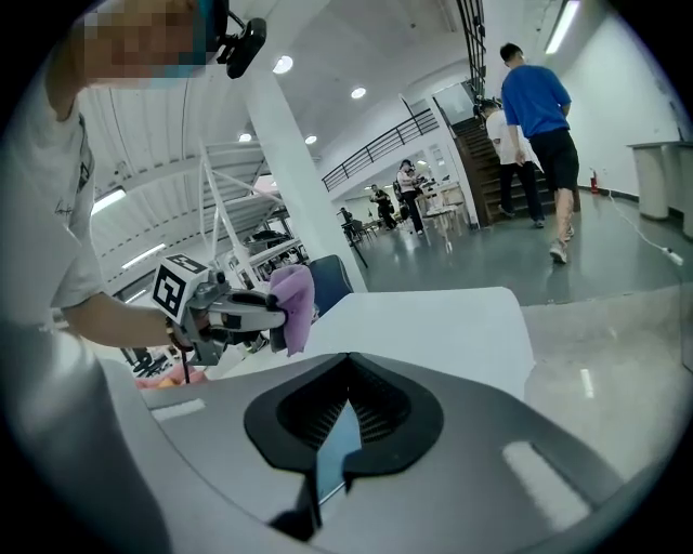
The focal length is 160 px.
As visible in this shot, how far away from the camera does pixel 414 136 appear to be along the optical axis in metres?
4.87

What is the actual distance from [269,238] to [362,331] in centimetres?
139.0

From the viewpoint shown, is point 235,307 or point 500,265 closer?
point 235,307

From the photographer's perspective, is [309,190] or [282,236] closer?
[309,190]

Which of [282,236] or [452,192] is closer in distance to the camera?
[282,236]

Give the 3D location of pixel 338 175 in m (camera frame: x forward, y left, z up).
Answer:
(6.519, 0.444, 4.175)

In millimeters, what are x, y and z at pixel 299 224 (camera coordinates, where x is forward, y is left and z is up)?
(1146, 360, 346)

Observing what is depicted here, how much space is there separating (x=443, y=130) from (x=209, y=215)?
3.33 meters

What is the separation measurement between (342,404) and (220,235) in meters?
1.89

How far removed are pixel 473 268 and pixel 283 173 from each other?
1.70 metres

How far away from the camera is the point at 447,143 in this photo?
1.77 metres

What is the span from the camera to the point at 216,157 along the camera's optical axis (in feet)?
2.80

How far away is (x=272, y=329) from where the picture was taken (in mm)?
209

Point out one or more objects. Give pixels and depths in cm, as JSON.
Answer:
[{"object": "cloth", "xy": [290, 305], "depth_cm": 21.3}]

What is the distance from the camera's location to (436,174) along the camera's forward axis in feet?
15.48

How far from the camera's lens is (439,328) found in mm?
343

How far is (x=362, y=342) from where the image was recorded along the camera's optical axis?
0.42 meters

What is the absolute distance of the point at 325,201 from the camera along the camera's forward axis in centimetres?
115.3
